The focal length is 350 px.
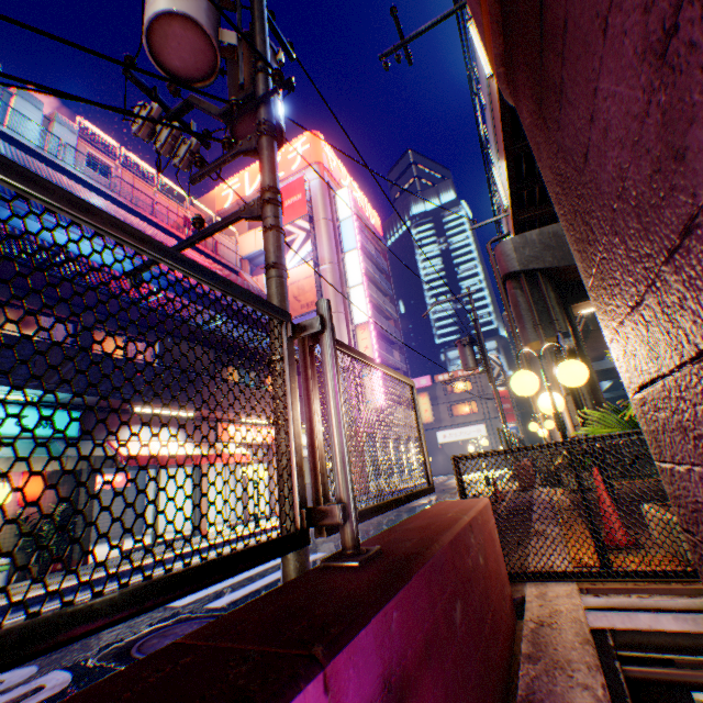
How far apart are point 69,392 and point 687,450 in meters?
11.3

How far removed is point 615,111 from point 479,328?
17.5m

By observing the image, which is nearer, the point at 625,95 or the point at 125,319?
the point at 625,95

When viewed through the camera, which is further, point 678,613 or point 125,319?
point 125,319

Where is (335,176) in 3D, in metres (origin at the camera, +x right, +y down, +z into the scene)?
(-1.59, -17.49, 35.09)

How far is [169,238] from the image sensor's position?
19.5 meters

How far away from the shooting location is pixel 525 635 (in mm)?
2303

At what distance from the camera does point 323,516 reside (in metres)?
1.60

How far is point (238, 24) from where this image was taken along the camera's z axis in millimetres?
4414

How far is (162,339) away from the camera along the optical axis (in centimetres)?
123

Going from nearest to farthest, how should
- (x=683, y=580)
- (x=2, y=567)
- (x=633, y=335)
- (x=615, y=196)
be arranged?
(x=615, y=196)
(x=633, y=335)
(x=683, y=580)
(x=2, y=567)

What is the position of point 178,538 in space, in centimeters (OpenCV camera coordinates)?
(-593, 642, 1205)

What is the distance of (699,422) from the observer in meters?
1.47

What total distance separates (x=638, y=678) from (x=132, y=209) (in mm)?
24270

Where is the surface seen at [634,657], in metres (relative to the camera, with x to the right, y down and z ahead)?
(2.51, 2.72, 3.12)

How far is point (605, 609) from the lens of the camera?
307 centimetres

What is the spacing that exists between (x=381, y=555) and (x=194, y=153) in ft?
19.1

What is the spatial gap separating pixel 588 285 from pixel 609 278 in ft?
1.71

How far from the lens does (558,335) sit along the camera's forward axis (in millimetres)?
6672

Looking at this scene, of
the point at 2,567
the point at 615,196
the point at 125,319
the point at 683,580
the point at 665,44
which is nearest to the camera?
the point at 665,44

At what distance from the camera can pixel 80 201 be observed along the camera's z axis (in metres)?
1.07

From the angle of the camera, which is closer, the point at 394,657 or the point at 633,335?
the point at 394,657

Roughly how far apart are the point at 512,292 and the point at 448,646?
14.2m
